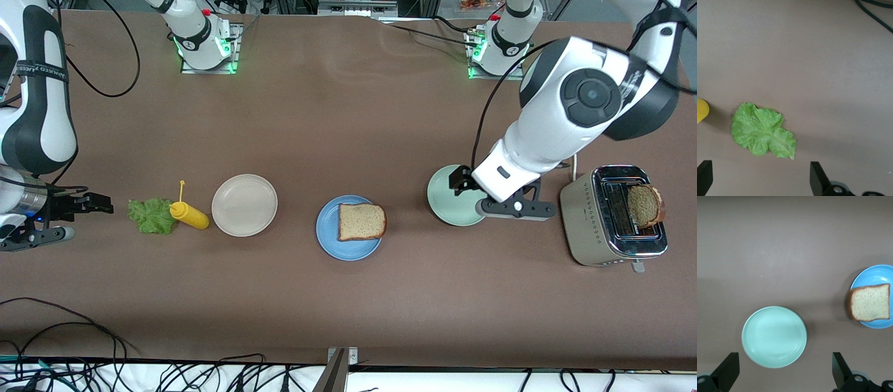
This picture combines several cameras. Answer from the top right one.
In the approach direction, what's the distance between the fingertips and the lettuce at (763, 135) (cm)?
20.7 cm
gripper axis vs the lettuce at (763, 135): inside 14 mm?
Nope
